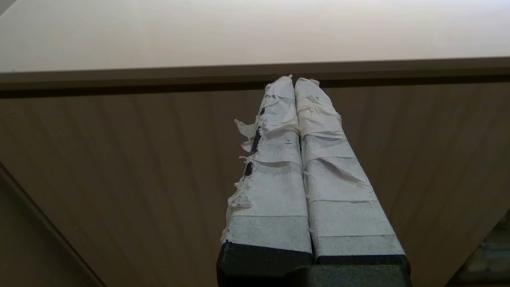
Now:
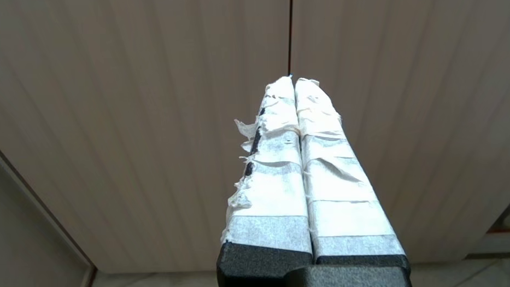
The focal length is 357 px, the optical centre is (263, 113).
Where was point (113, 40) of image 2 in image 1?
[165, 200]
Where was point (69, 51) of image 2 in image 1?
[134, 205]
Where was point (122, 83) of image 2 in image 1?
[168, 219]
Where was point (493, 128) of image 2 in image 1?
[431, 235]
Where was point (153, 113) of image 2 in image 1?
[187, 232]
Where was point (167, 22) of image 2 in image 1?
[202, 192]
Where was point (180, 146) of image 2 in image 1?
[205, 249]
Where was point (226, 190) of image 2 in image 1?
hidden
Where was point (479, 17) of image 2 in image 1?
[409, 185]
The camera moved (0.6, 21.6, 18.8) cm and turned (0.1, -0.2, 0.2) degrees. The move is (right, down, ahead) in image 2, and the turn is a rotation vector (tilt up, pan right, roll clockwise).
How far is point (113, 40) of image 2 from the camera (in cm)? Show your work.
Same point in image 1: (165, 200)
Lens distortion: small
Without the rotation = (165, 200) rotated by (-0.1, 0.2, -0.2) degrees = (167, 201)
Parallax in y = 201 - 40 = 161 px
Pixels from centre = 201 - 113 = 88 px
Depth = (focal length * move down - pixels from centre * move ahead) / parallax = (357 * 21.6 - 88 * 18.8) / 161 = (7711.2 - 1654.4) / 161 = 6056.8 / 161 = 37.6 cm
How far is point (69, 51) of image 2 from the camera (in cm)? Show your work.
Same point in image 1: (134, 205)
Lens distortion: small
Without the rotation = (134, 205) rotated by (-0.1, 0.2, -0.2) degrees = (136, 206)
Parallax in y = 206 - 51 = 155 px
Pixels from centre = 206 - 113 = 93 px
Depth = (focal length * move down - pixels from centre * move ahead) / parallax = (357 * 21.6 - 93 * 18.8) / 155 = (7711.2 - 1748.4) / 155 = 5962.8 / 155 = 38.5 cm
